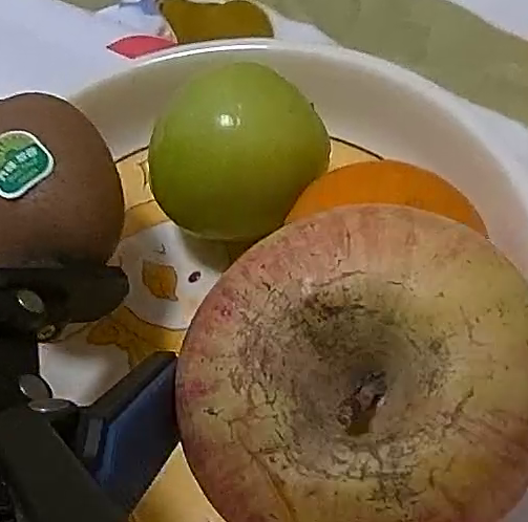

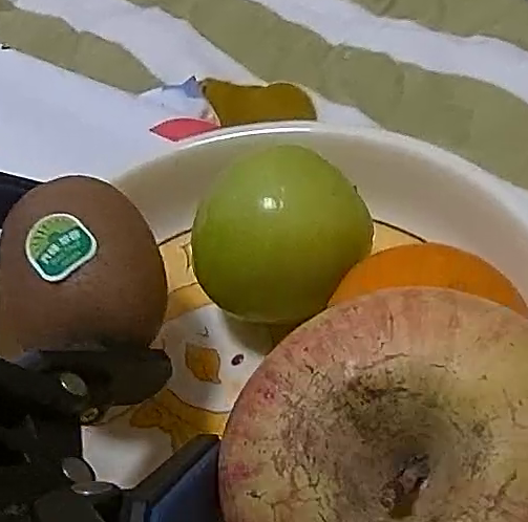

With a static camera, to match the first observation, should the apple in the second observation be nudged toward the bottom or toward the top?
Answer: toward the top
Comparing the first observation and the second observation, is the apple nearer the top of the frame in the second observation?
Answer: no
